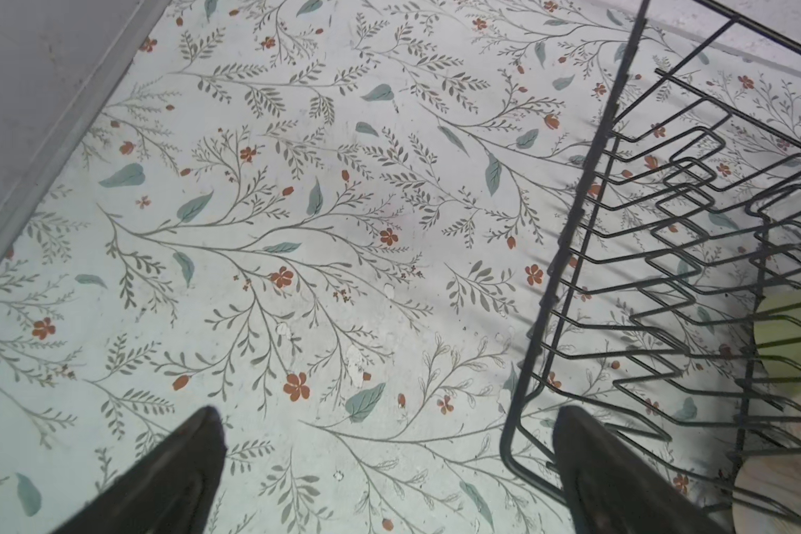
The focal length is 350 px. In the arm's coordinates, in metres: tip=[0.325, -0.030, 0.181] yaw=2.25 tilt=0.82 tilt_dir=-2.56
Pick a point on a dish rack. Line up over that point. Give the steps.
Dish rack: pixel (688, 242)
Spot straight below the gripper: (364, 386)
Offset right in the picture ≈ 0.299 m
Offset up in the picture ≈ 0.112 m
Picture right, in the arm's axes = (cos(yaw), sin(yaw)) = (cos(2.25), sin(2.25)) = (-0.628, 0.778)
Picture up, in the arm's axes = (-sin(yaw), cos(yaw)) = (-0.778, -0.628)
Move = offset right × picture right + offset up × picture up = 0.299 × (-0.628, 0.778) + 0.112 × (-0.778, -0.628) = (-0.275, 0.162) m
Target = tip + move = (0.325, -0.030) + (-0.275, 0.162) = (0.050, 0.132) m
Distance to move = √((-0.275)² + 0.162²) = 0.319 m
Lined up already (within 0.02 m)? 0.319 ≥ 0.02, so no
